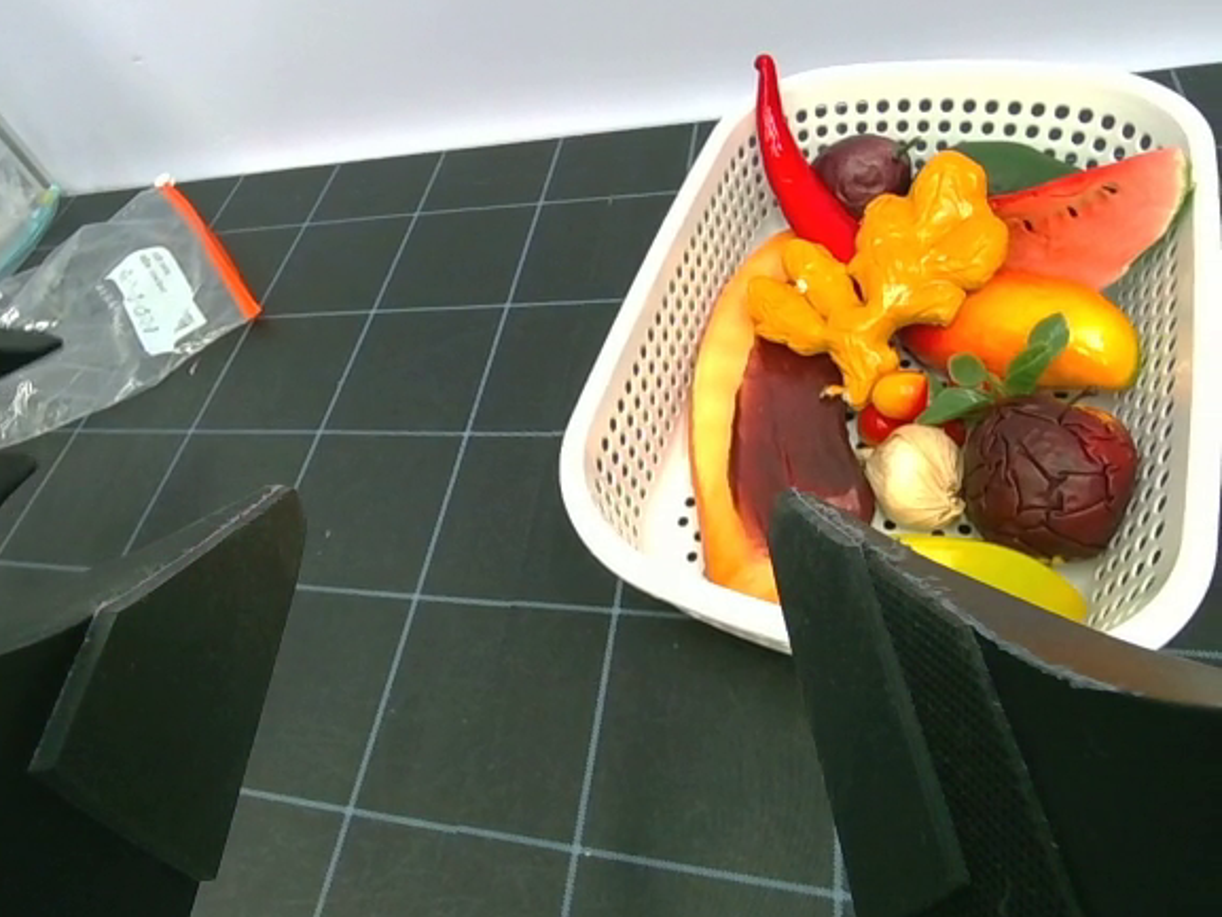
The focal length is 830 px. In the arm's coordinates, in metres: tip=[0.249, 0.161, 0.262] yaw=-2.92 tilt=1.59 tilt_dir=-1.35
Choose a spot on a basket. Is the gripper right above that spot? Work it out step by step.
Basket: at (621, 460)
Going straight down, the gripper lands at: (719, 854)
Error right in the picture ≈ -0.020 m
Error up in the picture ≈ 0.163 m
Picture right, in the arm's axes = (cos(yaw), sin(yaw)) = (cos(-2.92), sin(-2.92)) = (-0.976, -0.220)
Picture up, in the arm's axes = (-sin(yaw), cos(yaw)) = (0.220, -0.976)
Move = error right × picture right + error up × picture up = -0.020 × (-0.976, -0.220) + 0.163 × (0.220, -0.976) = (0.055, -0.155) m
Target = tip + move = (0.249, 0.161) + (0.055, -0.155) = (0.304, 0.006) m
Length of the move = √(0.055² + (-0.155)²) = 0.164 m
Lined up (within 0.02 m)? 0.164 ≥ 0.02, so no
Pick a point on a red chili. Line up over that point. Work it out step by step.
Red chili: at (820, 219)
Going straight down, the gripper lands at: (719, 854)
Error right in the picture ≈ 0.101 m
Error up in the picture ≈ 0.295 m
Picture right, in the arm's axes = (cos(yaw), sin(yaw)) = (cos(-2.92), sin(-2.92)) = (-0.976, -0.220)
Picture up, in the arm's axes = (-sin(yaw), cos(yaw)) = (0.220, -0.976)
Move = error right × picture right + error up × picture up = 0.101 × (-0.976, -0.220) + 0.295 × (0.220, -0.976) = (-0.034, -0.310) m
Target = tip + move = (0.249, 0.161) + (-0.034, -0.310) = (0.215, -0.149) m
Length of the move = √((-0.034)² + (-0.310)²) = 0.312 m
Lined up to begin with (within 0.02 m)? 0.312 ≥ 0.02, so no
